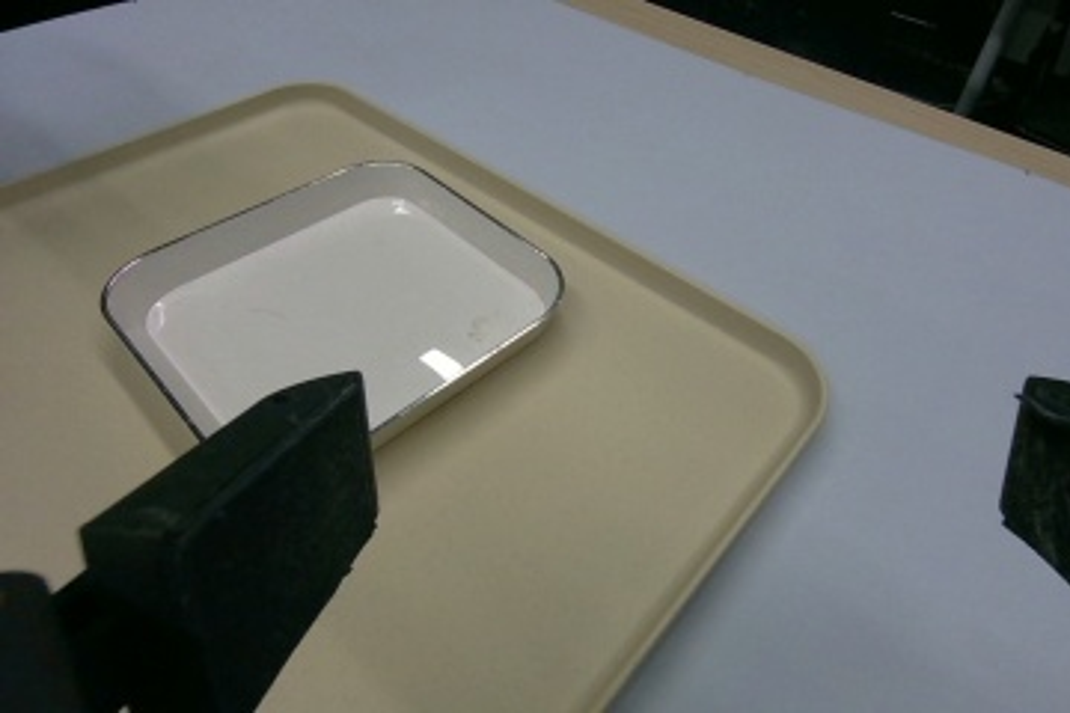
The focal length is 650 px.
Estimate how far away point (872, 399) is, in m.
0.272
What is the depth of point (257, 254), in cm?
30.9
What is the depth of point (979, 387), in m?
0.280
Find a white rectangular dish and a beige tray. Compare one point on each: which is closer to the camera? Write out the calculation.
White rectangular dish: pixel (364, 277), depth ≈ 30.2 cm
Beige tray: pixel (575, 485), depth ≈ 23.6 cm
Comparison: 23.6 < 30.2
Closer to the camera: beige tray
